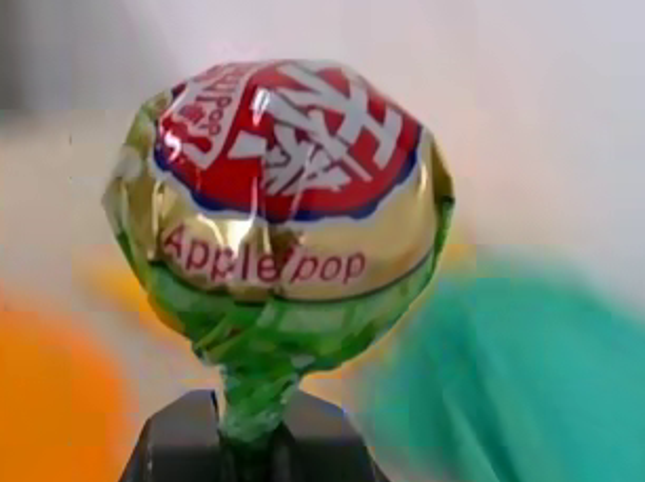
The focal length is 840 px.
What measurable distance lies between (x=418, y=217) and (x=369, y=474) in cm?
2.4

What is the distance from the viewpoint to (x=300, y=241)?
0.071 meters

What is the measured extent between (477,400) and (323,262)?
1.239ft

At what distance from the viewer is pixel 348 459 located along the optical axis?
7.7 centimetres

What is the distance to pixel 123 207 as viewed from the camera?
0.078 metres

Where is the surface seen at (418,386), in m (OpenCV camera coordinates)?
(0.050, 0.078, 0.448)

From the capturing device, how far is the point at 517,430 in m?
0.417

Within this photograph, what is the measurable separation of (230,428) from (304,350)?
12 millimetres

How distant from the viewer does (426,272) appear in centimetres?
8.0

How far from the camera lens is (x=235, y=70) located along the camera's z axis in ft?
0.273

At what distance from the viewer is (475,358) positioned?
47.9cm

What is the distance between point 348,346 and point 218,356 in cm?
1.2

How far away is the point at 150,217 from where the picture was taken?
0.075m

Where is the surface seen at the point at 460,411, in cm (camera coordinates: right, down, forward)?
(6.9, 8.6, 42.5)

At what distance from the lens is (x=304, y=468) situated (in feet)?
0.246

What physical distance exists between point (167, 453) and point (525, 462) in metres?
0.357

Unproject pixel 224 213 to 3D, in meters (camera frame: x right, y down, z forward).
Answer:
(-0.009, -0.002, 0.072)
